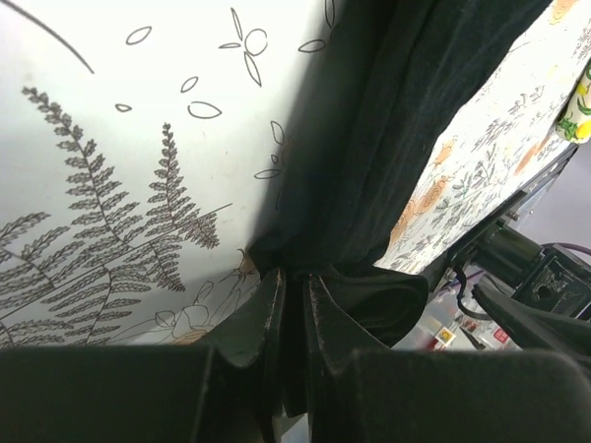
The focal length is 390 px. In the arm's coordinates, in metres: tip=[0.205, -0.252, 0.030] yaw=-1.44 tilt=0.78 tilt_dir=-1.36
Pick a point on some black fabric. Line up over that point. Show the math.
Black fabric: at (411, 54)
Going straight down, the gripper lands at: (294, 277)
Gap right in the image: about 0.042 m
Gap up in the image: about 0.075 m
Image right, in the arm's axes = (cos(yaw), sin(yaw)) = (cos(-1.44), sin(-1.44)) = (0.130, -0.991)
Image up, in the arm's axes = (-sin(yaw), cos(yaw)) = (0.991, 0.130)
Move = gap right * image right + gap up * image up = 0.042 * (0.130, -0.991) + 0.075 * (0.991, 0.130) = (0.080, -0.032) m
Target = tip + move = (0.205, -0.252) + (0.080, -0.032) = (0.285, -0.284) m
Distance to move = sqrt(0.080^2 + (-0.032)^2) = 0.086 m
Lined up before moving (within 0.02 m)? 0.086 >= 0.02, so no
